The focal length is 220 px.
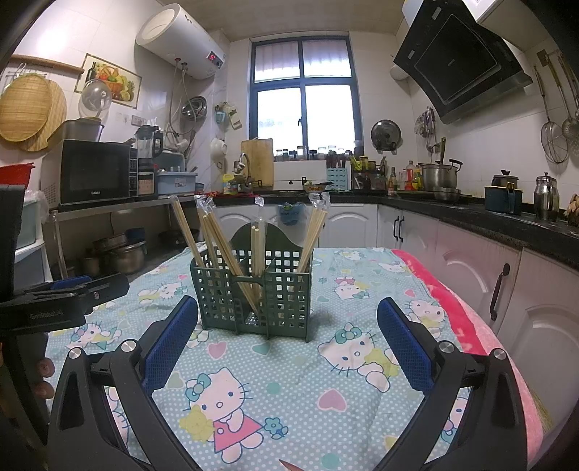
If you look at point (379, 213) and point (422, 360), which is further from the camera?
point (379, 213)

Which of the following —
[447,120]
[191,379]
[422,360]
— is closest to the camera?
[422,360]

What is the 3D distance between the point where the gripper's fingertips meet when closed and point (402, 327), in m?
0.068

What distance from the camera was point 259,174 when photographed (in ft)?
6.532

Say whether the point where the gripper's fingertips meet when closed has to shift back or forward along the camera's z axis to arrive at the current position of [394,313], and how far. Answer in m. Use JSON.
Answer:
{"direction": "back", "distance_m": 0.038}

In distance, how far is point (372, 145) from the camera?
181.4 centimetres

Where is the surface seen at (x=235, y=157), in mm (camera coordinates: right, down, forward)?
(-515, -785, 2039)

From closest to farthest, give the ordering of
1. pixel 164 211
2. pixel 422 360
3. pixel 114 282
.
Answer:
pixel 422 360, pixel 114 282, pixel 164 211

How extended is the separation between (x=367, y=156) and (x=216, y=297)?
1912mm

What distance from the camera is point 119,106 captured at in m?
0.967

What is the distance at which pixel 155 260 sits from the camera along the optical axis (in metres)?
1.140

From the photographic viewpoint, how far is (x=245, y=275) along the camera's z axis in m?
0.348

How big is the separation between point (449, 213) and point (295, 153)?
1708 mm

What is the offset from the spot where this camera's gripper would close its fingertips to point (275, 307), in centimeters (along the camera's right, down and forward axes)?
(-1.8, 5.8, 16.7)

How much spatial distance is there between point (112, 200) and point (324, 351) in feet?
3.304

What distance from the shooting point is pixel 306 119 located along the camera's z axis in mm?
1983

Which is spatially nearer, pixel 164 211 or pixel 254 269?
pixel 254 269

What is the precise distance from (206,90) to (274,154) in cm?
93.4

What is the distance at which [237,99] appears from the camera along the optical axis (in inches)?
75.61

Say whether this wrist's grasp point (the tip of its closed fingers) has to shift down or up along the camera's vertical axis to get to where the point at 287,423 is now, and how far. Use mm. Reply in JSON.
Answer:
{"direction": "down", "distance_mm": 140}

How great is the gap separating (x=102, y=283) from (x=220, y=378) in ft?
0.567

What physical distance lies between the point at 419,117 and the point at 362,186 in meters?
0.898

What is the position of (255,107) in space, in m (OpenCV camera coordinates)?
(-0.341, -1.371, 2.042)

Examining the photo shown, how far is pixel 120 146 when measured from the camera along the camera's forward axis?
0.743 m

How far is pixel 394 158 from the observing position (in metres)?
1.776

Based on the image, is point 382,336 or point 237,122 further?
point 237,122

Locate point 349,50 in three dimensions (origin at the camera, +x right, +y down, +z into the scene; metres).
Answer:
(0.675, -2.043, 1.714)
